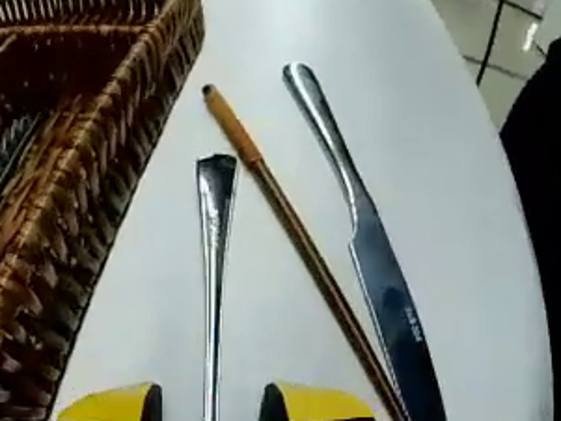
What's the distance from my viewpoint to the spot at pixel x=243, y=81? Depth: 21.7 cm.
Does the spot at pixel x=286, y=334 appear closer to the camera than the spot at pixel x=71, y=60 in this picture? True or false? true
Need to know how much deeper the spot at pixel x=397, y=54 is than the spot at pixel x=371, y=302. Just about 11.7 cm.
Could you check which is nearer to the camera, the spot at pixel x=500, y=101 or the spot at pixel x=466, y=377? The spot at pixel x=466, y=377, I think.
